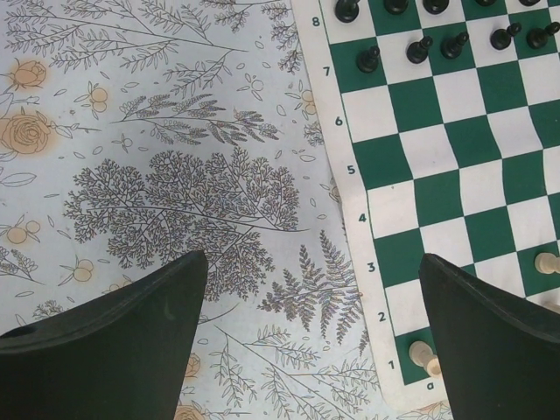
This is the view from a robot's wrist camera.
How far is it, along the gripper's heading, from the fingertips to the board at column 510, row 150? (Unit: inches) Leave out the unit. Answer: 5.7
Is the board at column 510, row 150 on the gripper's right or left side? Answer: right
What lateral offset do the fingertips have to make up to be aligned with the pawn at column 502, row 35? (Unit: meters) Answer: right 0.143
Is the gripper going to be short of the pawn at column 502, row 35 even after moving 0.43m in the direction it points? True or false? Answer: False
